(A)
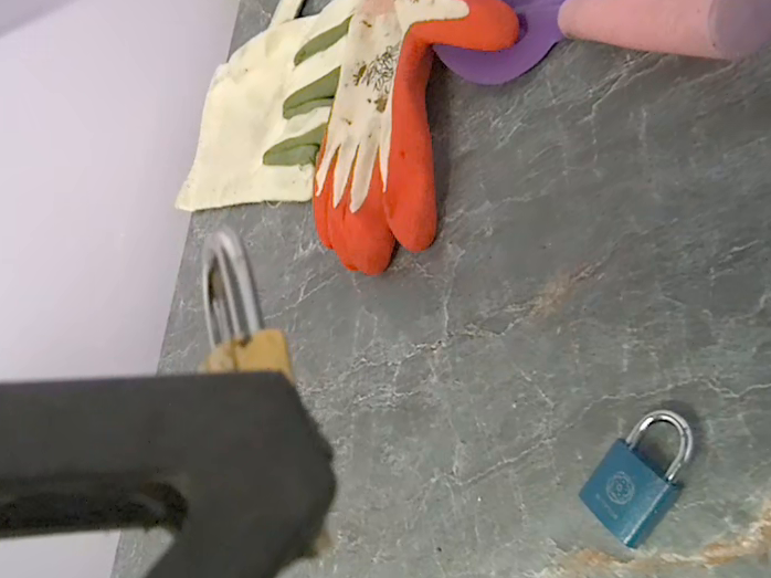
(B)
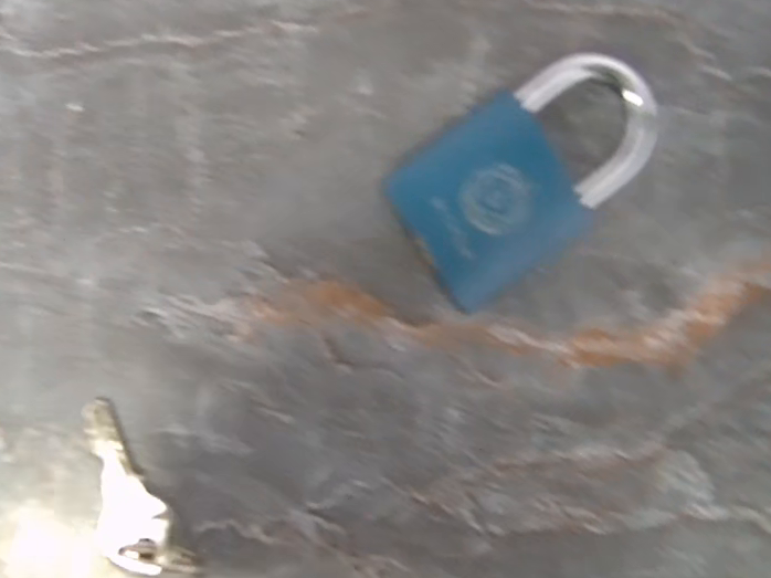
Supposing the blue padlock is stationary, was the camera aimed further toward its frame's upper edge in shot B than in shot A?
No.
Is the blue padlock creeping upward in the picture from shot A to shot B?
Yes.
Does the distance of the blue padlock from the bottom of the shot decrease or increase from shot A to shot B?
Increase.
